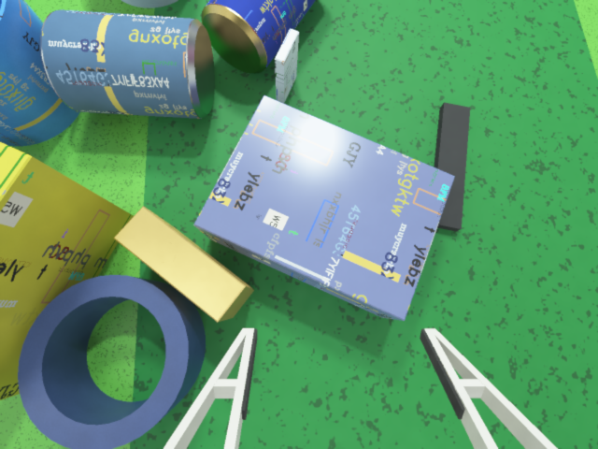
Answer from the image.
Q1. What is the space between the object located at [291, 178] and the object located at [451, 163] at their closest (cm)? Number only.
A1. 0.5

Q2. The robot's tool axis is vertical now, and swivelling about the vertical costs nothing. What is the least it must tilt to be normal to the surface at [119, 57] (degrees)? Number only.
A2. 28

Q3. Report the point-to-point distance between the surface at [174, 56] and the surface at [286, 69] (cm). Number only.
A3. 8.7

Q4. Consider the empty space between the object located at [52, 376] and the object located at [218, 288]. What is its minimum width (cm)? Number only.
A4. 0.9

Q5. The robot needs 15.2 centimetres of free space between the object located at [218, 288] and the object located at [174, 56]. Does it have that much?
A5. no

